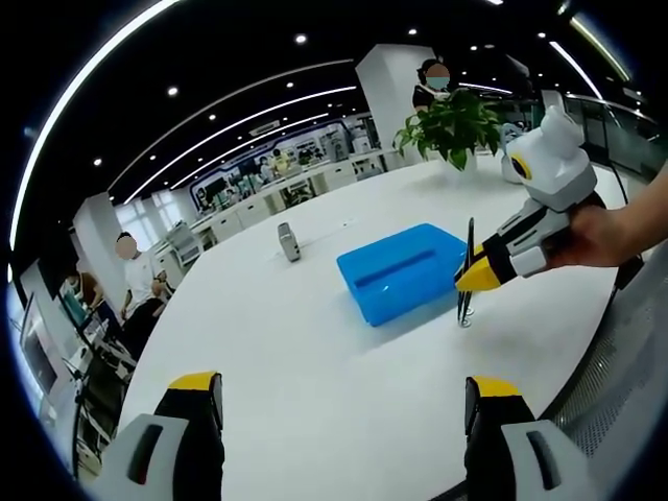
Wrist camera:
Operator: What's the distance to pixel (351, 200) from the camera position (cm)?
Robot: 80.5 cm
Operator: i need the depth for pixel (279, 381)
Measure in cm.
Robot: 23.9 cm
Operator: farther from camera: pixel (450, 364) than pixel (463, 227)? True or false?
Robot: False
Operator: Which of pixel (436, 312) and pixel (224, 259) is the camera farther from?
Robot: Pixel (224, 259)
Operator: Camera-to-pixel (299, 142) range (cm)?
Robot: 463.4 cm
Operator: Estimate how far pixel (463, 227) lies from pixel (279, 381) in the physical scene. Measure in cm.
Robot: 43.2 cm
